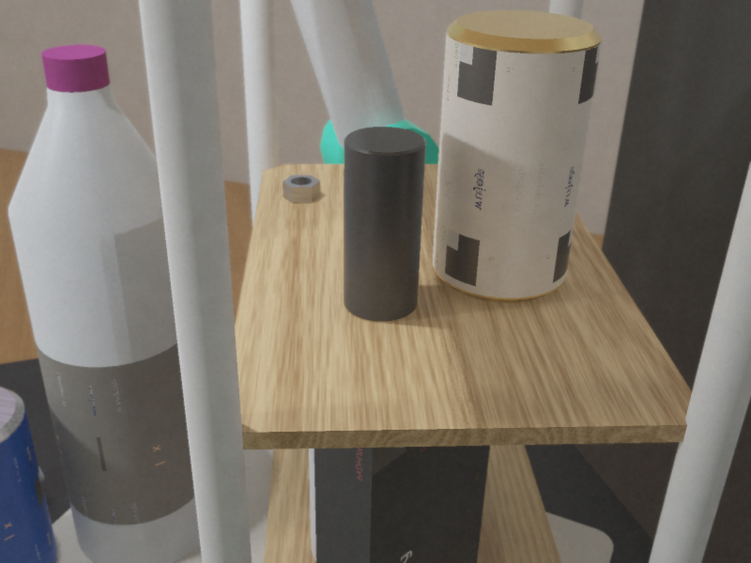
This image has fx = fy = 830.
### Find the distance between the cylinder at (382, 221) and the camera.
35 centimetres.

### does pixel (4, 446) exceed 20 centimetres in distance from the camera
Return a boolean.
True

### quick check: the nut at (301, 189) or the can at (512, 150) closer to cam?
The can.

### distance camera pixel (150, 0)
22 centimetres.

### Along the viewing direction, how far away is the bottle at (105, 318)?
43 centimetres.

